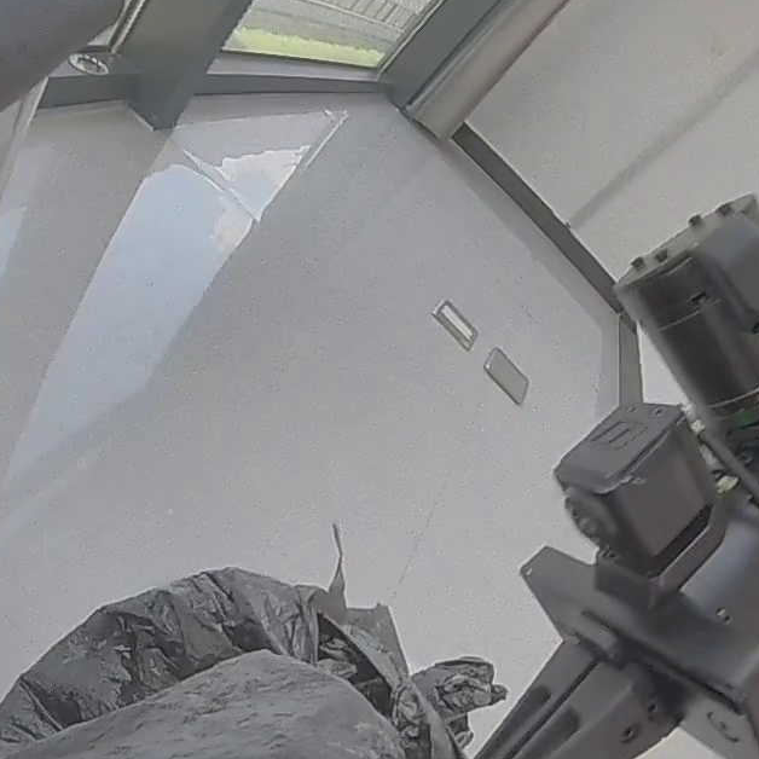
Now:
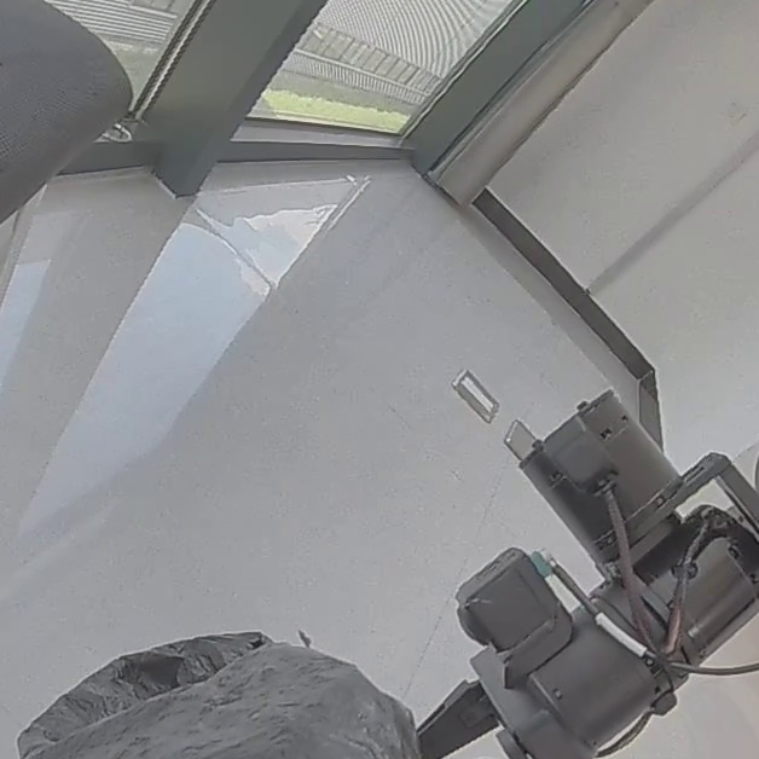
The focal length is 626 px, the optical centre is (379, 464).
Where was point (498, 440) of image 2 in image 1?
[478, 363]
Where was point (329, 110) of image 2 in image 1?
[304, 47]
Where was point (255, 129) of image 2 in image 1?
[231, 63]
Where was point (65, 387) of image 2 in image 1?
[53, 313]
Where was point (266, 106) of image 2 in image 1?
[240, 43]
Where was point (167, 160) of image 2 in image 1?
[144, 93]
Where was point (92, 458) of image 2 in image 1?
[82, 380]
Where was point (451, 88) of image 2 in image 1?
[428, 24]
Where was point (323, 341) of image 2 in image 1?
[304, 270]
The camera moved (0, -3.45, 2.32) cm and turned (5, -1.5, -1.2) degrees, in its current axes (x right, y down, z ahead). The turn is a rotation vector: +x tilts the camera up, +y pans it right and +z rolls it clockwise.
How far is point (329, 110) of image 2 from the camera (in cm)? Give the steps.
Same point in image 1: (304, 47)
Lens distortion: too large to triangulate
Estimated depth ≈ 163.3 cm
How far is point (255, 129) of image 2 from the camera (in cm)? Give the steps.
Same point in image 1: (231, 63)
Lens distortion: too large to triangulate
Estimated depth ≈ 130.6 cm
